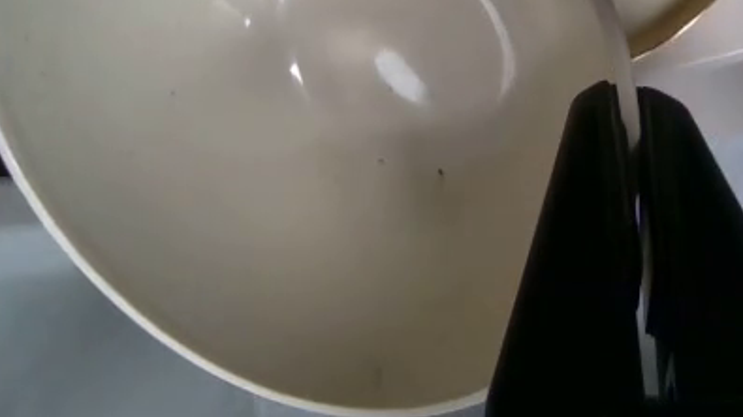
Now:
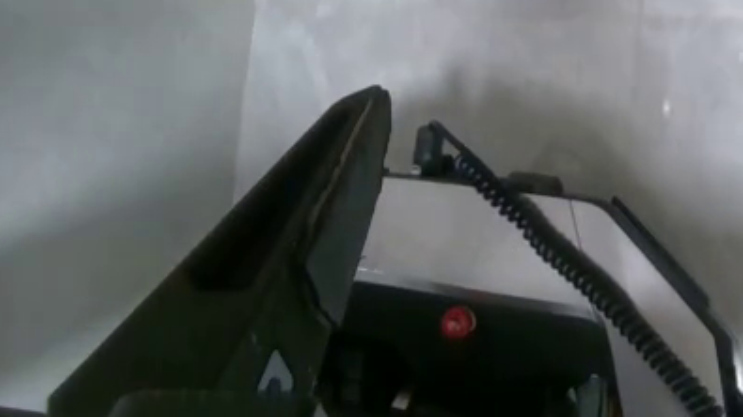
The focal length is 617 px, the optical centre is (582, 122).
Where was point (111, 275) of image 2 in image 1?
out of view
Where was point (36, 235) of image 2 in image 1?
out of view
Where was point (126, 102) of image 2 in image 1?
out of view
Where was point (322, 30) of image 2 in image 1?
hidden
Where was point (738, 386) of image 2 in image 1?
out of view
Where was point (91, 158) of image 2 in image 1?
out of view
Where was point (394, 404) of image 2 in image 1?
out of view
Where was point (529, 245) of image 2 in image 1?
out of view
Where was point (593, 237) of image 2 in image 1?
out of view
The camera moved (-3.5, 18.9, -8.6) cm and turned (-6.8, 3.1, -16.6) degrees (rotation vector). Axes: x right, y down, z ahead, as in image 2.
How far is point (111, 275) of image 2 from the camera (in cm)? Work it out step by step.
Match in image 1: out of view, so can't triangulate
Depth by eye ≈ 72.2 cm
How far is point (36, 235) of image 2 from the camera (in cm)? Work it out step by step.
Match in image 1: out of view, so can't triangulate
Depth by eye ≈ 63.8 cm
